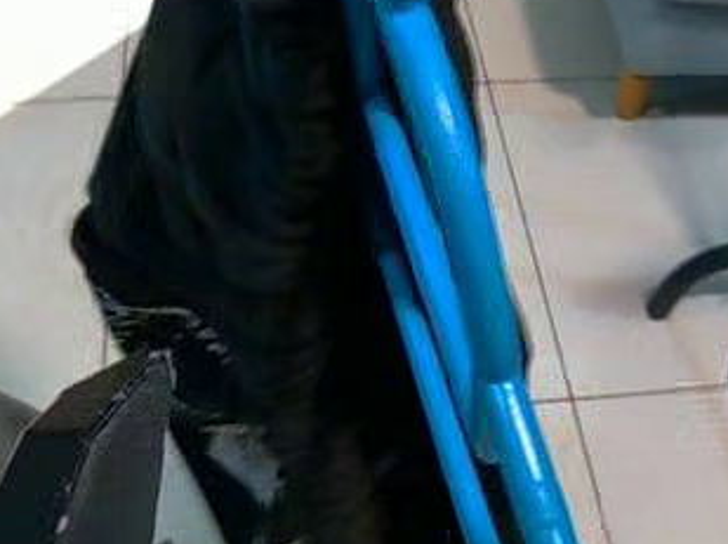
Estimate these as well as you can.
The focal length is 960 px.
Query: Would you say the spot at <620, 123> or the spot at <408, 71> is farther from the camera?
Result: the spot at <620, 123>
Query: What's the camera's distance to the spot at <573, 104>, in cm?
Result: 121.7cm
Query: How far is it from the spot at <585, 304> over to the spot at <573, 104>, in cm?
Result: 30.7cm
Query: Can you tell how far the spot at <637, 418> is from the camera, in cm?
Result: 96.1cm
Query: Please report the distance between the lens and the spot at <585, 304>. Measure in cm.
Result: 104.4cm
